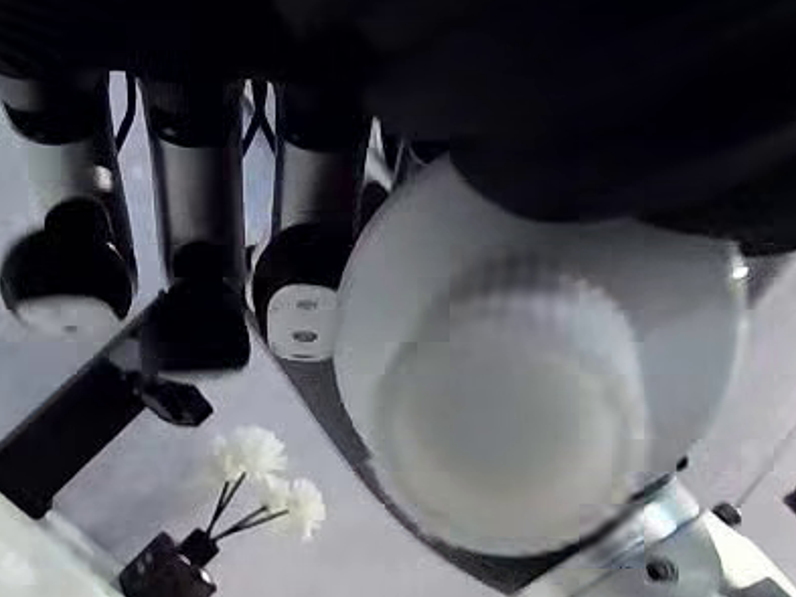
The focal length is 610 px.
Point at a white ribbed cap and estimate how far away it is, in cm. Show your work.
Location: (511, 411)
Edge pixels: (375, 407), (647, 407)
Size in the image = 647 - 375 = 272 px
Physical size ≈ 3.1 cm
Distance = focal length × physical size / size in the image = 610 × 3.1 / 272 = 7.0 cm
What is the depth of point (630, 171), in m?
0.05
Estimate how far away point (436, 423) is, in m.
0.08
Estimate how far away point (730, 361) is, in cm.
6.0
